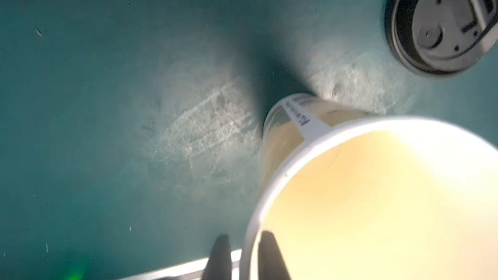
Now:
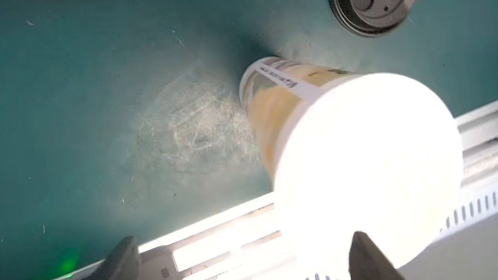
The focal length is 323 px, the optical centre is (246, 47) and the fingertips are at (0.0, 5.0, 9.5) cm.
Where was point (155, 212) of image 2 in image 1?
[164, 243]
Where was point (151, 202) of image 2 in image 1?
[160, 232]
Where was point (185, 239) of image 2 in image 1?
[193, 272]
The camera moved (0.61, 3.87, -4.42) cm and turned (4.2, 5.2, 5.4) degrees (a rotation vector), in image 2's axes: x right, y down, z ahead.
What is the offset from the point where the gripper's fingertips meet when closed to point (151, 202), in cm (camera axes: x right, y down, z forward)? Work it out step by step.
Same point in image 1: (160, 232)
Lens distortion: small
With the camera's turn undone = (160, 232) rotated by (-4.2, -5.2, -5.4) degrees = (143, 280)
Disparity in y = 280 − 202 = 78 px
Pixels from centre = 280 − 47 = 233 px
Depth = (focal length × move down − pixels from centre × move ahead) ÷ disparity = (323 × 3.87 − 233 × (-4.42)) ÷ 78 = (1250.01 − (-1029.86)) ÷ 78 = 2279.87 ÷ 78 = 29.2 cm
Right of the camera ≈ -8.5 cm
Down from the camera ≈ 13.0 cm
Offset = (right, down, depth) − fingertips = (-8.5, 13.0, 29.2) − (0.0, 5.0, 9.5) = (-8.5, 8.0, 19.7) cm
Between the fingers? no
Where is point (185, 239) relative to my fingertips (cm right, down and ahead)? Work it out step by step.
Same point in image 1: (193, 272)
Lens distortion: small
With the camera's turn undone = (193, 272) rotated by (-4.2, -5.2, -5.4) degrees = (183, 319)
Disparity in y = 319 − 239 = 80 px
Pixels from centre = 319 − 47 = 272 px
Depth = (focal length × move down − pixels from centre × move ahead) ÷ disparity = (323 × 3.87 − 272 × (-4.42)) ÷ 80 = (1250.01 − (-1202.24)) ÷ 80 = 2452.25 ÷ 80 = 30.7 cm
Right of the camera ≈ -5.8 cm
Down from the camera ≈ 17.1 cm
Offset = (right, down, depth) − fingertips = (-5.8, 17.1, 30.7) − (0.0, 5.0, 9.5) = (-5.8, 12.1, 21.2) cm
Between the fingers? no
